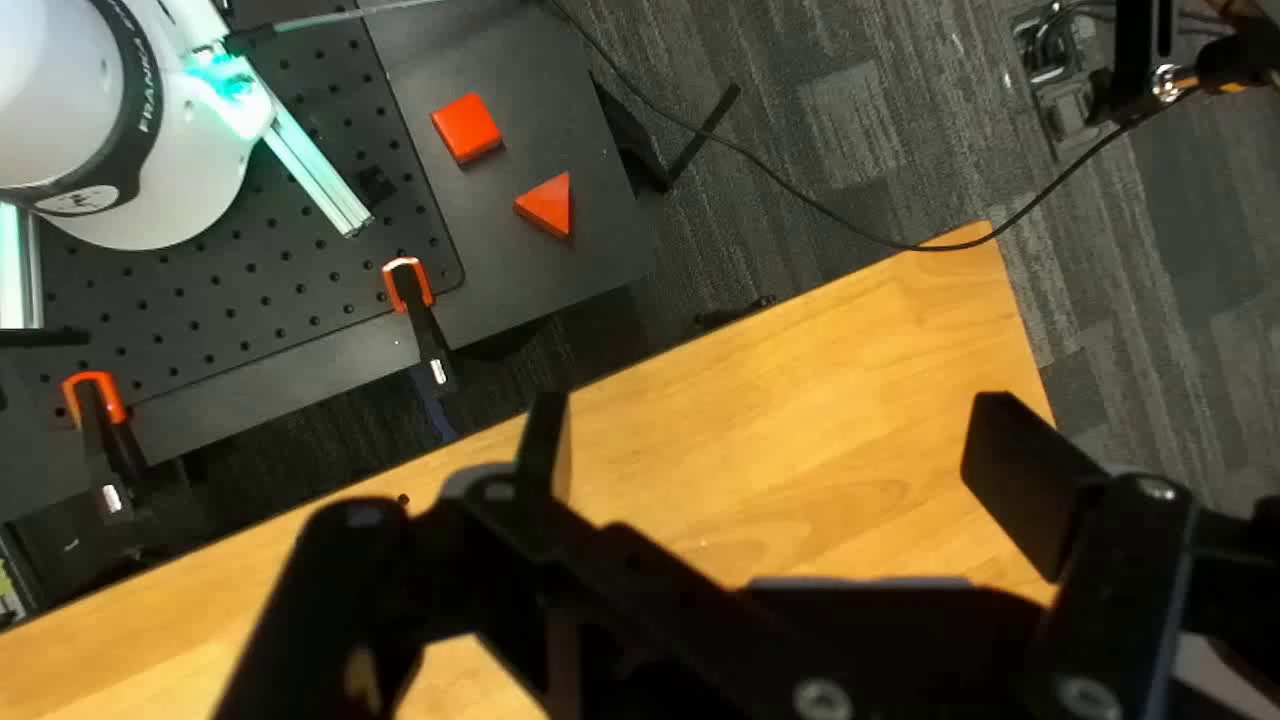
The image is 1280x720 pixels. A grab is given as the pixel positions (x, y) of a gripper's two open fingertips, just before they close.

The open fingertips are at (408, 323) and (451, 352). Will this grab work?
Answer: No

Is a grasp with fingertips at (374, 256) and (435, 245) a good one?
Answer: No

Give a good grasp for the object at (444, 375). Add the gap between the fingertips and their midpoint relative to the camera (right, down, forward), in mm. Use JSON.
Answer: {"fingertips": [[401, 332], [452, 316]], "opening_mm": 40, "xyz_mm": [-167, -30, 567]}

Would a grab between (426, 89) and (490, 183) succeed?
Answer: Yes

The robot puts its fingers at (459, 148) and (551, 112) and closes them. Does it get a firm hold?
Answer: No

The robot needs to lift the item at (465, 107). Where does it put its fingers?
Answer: [[432, 150], [501, 114]]

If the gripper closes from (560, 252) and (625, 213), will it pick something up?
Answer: No

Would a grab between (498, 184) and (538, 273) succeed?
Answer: No

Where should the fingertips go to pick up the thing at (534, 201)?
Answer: [[507, 187], [584, 231]]

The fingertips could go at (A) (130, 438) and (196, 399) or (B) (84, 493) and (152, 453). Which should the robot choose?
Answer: B

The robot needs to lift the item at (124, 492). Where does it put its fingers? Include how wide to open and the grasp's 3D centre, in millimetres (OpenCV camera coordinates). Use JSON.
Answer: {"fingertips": [[78, 449], [147, 432]], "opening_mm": 46, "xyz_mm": [-382, 56, 529]}

